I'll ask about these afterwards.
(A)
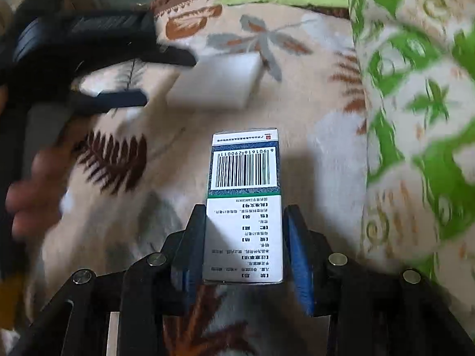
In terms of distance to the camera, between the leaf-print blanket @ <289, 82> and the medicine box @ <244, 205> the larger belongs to the leaf-print blanket.
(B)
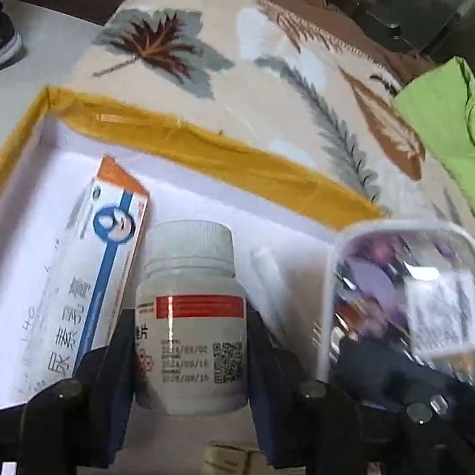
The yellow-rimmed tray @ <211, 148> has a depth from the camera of 18.8 cm.
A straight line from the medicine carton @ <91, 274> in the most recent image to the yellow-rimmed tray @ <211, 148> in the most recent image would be 9.0 cm long.
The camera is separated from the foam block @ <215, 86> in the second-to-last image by 21.7 cm.
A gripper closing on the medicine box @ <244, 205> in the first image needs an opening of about 3.3 cm.
